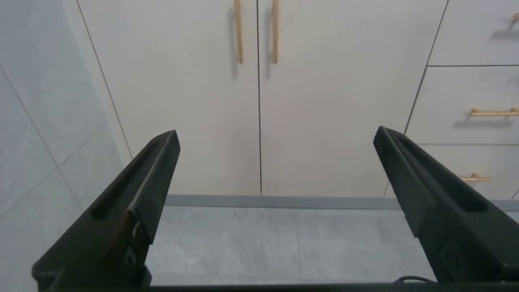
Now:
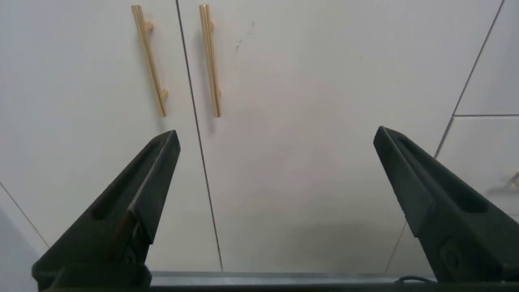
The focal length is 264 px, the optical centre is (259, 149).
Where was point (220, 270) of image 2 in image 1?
[260, 194]
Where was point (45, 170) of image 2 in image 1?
[150, 106]
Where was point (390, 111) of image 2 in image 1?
[384, 61]
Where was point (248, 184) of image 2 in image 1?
[288, 116]
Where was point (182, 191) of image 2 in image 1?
[242, 123]
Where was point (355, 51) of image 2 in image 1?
[361, 20]
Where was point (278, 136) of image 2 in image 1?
[311, 79]
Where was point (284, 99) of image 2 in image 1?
[316, 52]
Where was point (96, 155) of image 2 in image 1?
[188, 93]
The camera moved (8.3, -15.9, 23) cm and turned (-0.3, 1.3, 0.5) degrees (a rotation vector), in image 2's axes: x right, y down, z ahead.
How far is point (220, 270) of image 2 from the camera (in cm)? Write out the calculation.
Match in image 1: (260, 194)
Lens distortion: small
Corrected for the turn = (260, 194) rotated by (0.3, -1.3, -0.5) degrees = (254, 193)
Disparity in y = 193 - 270 = -77 px
Pixels from centre = 193 - 149 = 44 px
Depth = (focal length * move down - pixels from centre * move ahead) / disparity = (264 * (-15.9) - 44 * 23) / (-77) = (-4197.6 - 1012) / (-77) = -5209.6 / (-77) = 67.7 cm
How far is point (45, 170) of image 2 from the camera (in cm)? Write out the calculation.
Match in image 1: (150, 106)
Lens distortion: too large to triangulate
Depth: about 47.7 cm
